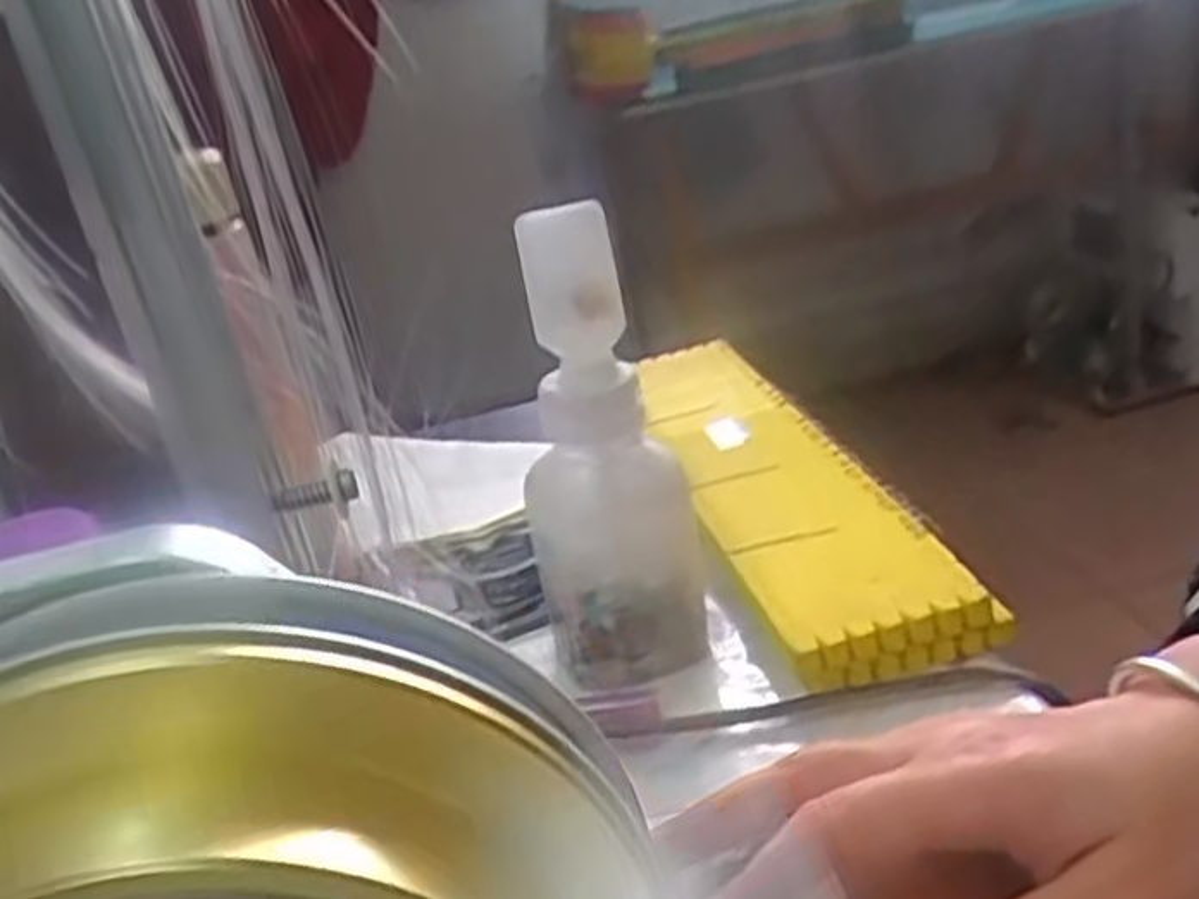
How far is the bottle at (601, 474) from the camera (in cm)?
44.6
